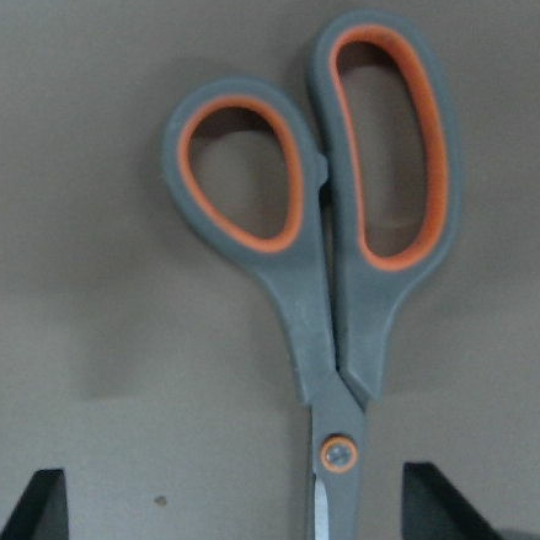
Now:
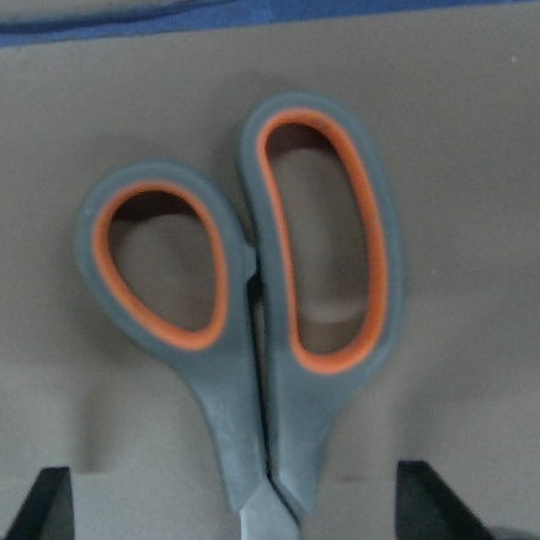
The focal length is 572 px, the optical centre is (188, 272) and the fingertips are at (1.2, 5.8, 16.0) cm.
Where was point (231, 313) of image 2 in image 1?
[306, 216]
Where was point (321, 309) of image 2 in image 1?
[384, 214]
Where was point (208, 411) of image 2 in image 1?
[283, 308]
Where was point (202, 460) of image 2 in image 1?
[273, 358]
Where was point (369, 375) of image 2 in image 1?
[432, 270]
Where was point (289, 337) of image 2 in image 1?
[358, 238]
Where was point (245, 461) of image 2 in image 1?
[317, 354]
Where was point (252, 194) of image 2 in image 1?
[324, 106]
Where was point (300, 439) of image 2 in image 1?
[367, 331]
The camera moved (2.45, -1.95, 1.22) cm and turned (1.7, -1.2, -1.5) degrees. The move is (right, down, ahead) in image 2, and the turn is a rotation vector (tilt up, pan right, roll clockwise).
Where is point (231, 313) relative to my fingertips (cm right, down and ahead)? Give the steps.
In image 1: (306, 216)
Lens distortion: small
Without the rotation = (306, 216) rotated by (-1.7, 1.2, 1.5) degrees = (319, 236)
Shift in x = 319 − 231 = 88 px
Pixels from centre = 319 − 188 = 131 px
Depth = (focal length × move right − pixels from centre × move ahead) / shift = (572 × 2.45 − 131 × 1.22) / 88 = (1401.4 − 159.82) / 88 = 1241.58 / 88 = 14.1 cm
Right of the camera = (x − centre x) × depth / focal length = (231 − 188) × 14.1 / 572 = 1.1 cm
Down from the camera = (y − centre y) × depth / focal length = (313 − 272) × 14.1 / 572 = 1.0 cm
Offset = (right, down, depth) − fingertips = (1.1, 1.0, 14.1) − (1.2, 5.8, 16.0) = (-0.1, -4.8, -1.9) cm
If I closed now, would that point be between the fingertips? no
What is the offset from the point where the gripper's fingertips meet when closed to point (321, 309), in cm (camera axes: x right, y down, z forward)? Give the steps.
In image 1: (384, 214)
Lens distortion: small
Without the rotation = (384, 214) rotated by (-1.7, 1.2, 1.5) degrees = (398, 236)
Shift in x = 398 − 321 = 77 px
Pixels from centre = 398 − 188 = 210 px
Depth = (focal length × move right − pixels from centre × move ahead) / shift = (572 × 2.45 − 210 × 1.22) / 77 = (1401.4 − 256.2) / 77 = 1145.2 / 77 = 14.9 cm
Right of the camera = (x − centre x) × depth / focal length = (321 − 188) × 14.9 / 572 = 3.5 cm
Down from the camera = (y − centre y) × depth / focal length = (309 − 272) × 14.9 / 572 = 1.0 cm
Offset = (right, down, depth) − fingertips = (3.5, 1.0, 14.9) − (1.2, 5.8, 16.0) = (2.3, -4.8, -1.1) cm
If I closed now, would that point be between the fingertips? no
